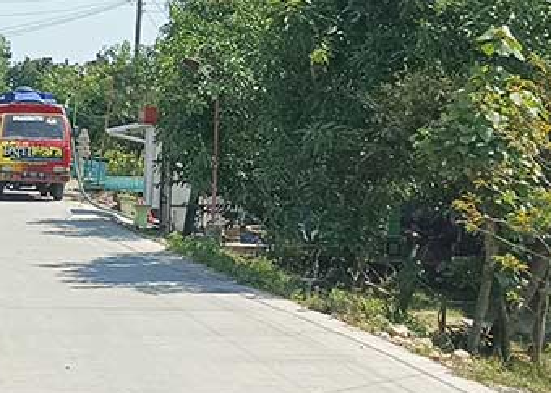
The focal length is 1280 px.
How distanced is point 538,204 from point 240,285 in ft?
17.0

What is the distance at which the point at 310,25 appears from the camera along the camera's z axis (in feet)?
55.4

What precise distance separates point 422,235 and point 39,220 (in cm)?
944

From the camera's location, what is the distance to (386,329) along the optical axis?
13.4m

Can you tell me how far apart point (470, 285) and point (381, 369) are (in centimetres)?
1070

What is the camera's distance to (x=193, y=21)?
85.4 feet

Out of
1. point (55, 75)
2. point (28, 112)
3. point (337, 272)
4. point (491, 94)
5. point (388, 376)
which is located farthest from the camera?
point (55, 75)

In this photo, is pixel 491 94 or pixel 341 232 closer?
pixel 491 94

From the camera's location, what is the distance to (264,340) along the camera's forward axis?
11.9 m

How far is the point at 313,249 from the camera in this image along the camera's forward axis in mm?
19005

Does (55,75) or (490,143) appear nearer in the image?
(490,143)

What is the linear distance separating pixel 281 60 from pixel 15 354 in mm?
8161

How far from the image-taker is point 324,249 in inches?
739

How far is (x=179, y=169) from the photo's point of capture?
24888 millimetres

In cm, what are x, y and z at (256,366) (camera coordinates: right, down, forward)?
(-16, 142, 1060)

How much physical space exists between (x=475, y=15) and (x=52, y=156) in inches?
859

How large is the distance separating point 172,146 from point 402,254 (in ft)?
17.9

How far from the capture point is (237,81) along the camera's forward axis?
23.1 meters

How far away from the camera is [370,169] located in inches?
679

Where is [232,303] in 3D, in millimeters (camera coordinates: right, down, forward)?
(-489, 1217, 14521)

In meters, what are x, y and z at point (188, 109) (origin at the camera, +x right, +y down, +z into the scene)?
(-1.58, -1.59, 23.45)

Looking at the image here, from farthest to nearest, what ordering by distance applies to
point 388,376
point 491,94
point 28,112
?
point 28,112 → point 491,94 → point 388,376

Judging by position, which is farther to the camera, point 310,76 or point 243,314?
point 310,76
